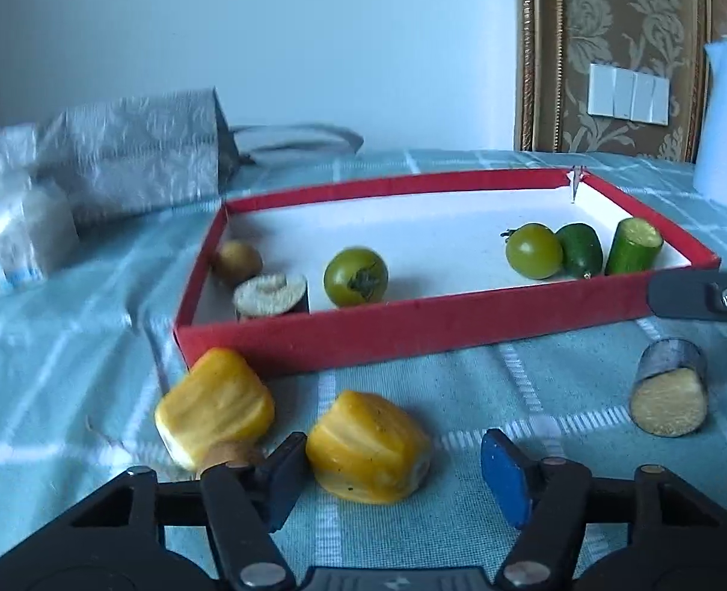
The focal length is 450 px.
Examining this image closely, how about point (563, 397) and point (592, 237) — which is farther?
point (592, 237)

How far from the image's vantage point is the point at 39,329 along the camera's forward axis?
25.9cm

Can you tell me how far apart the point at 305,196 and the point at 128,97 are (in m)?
0.54

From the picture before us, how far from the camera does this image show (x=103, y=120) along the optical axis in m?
0.40

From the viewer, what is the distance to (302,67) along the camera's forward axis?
660 mm

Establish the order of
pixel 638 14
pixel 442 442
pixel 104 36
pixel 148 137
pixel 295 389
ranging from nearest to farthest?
pixel 442 442
pixel 295 389
pixel 148 137
pixel 638 14
pixel 104 36

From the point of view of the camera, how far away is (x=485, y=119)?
71.4 cm

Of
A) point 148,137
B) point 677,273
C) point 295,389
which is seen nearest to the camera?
point 677,273

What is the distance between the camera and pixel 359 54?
0.65 m

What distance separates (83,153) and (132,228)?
114mm

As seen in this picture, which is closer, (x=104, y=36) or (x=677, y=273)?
(x=677, y=273)

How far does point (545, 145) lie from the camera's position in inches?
25.72

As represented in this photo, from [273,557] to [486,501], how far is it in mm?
102

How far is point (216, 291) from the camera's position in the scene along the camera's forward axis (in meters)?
0.27

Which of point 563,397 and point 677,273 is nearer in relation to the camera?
point 677,273

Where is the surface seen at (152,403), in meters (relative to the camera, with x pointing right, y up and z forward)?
(-0.101, -0.049, 0.193)

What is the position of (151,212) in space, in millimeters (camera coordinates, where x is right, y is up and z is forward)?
(-226, 91, 437)

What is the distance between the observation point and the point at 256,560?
61 mm

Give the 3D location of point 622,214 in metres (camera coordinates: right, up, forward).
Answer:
(0.206, 0.070, 0.316)

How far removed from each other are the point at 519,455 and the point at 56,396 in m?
0.23

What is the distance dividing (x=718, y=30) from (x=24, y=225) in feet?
3.54

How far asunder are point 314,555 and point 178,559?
0.08 m

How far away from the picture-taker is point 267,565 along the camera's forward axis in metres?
0.06
